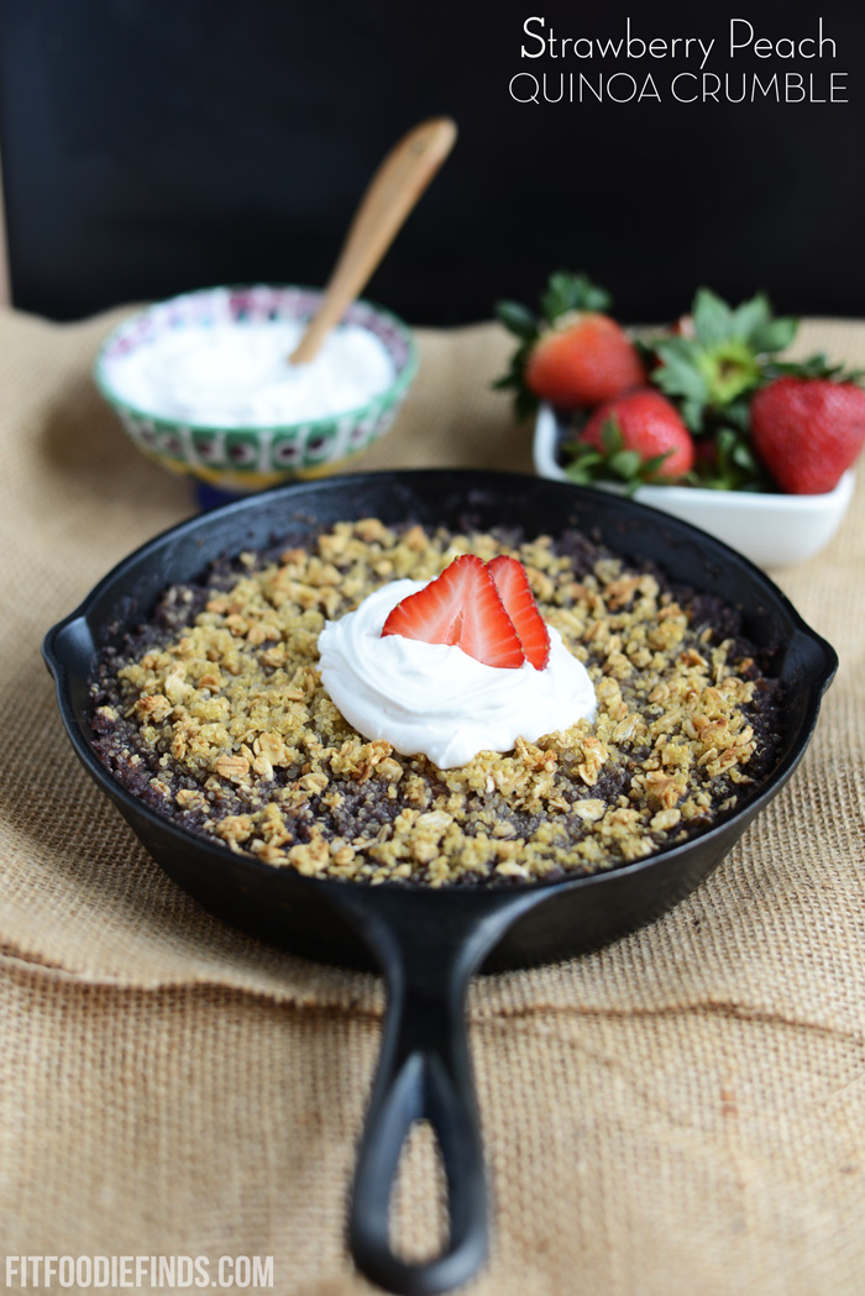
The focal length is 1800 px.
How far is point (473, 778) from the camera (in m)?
0.456
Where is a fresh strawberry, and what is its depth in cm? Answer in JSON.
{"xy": [569, 347], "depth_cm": 60.5}
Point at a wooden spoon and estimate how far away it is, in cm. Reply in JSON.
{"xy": [378, 223], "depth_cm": 60.8}
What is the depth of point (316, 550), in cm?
54.1
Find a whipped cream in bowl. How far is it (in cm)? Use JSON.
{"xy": [252, 388], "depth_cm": 60.7}
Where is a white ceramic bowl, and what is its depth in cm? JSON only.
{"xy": [728, 508], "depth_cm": 57.1}
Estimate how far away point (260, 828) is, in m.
0.448
